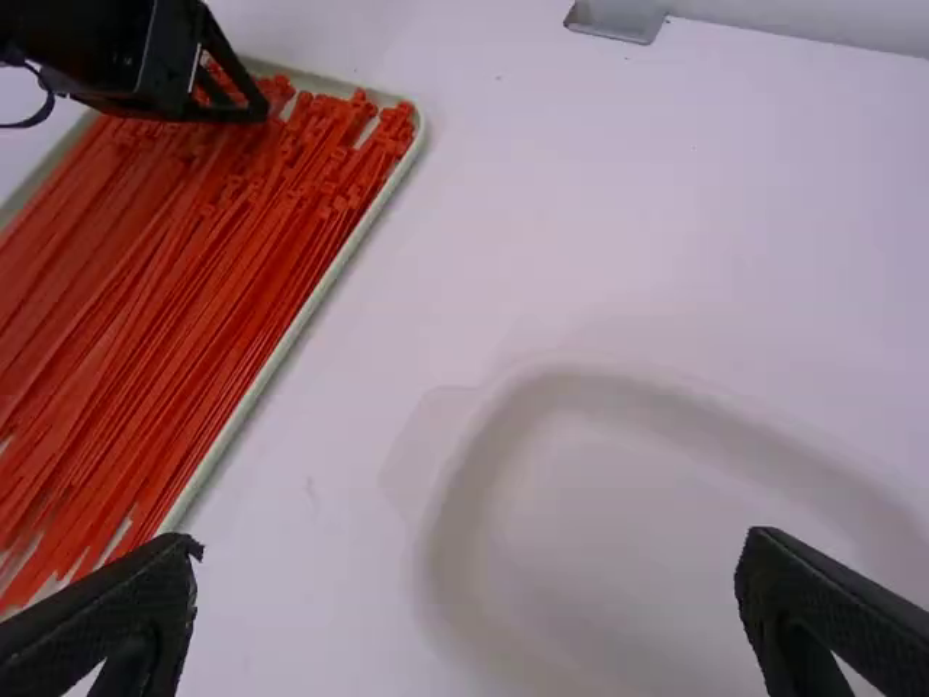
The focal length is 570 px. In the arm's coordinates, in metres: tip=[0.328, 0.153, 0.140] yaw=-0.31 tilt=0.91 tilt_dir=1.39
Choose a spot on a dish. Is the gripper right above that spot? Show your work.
Dish: pixel (653, 481)
Going straight down, the gripper lands at: (537, 601)
Offset right in the image ≈ 0.056 m
Offset up in the image ≈ 0.051 m
Image right, in the arm's axes = (cos(yaw), sin(yaw)) = (cos(-0.31), sin(-0.31)) = (0.952, -0.305)
Image up, in the arm's axes = (-sin(yaw), cos(yaw)) = (0.305, 0.952)
Move = offset right × image right + offset up × image up = 0.056 × (0.952, -0.305) + 0.051 × (0.305, 0.952) = (0.069, 0.031) m
New position = tip + move = (0.328, 0.153) + (0.069, 0.031) = (0.397, 0.184) m
Length of the move = √(0.069² + 0.031²) = 0.076 m
Lined up (within 0.02 m)? 0.076 ≥ 0.02, so no
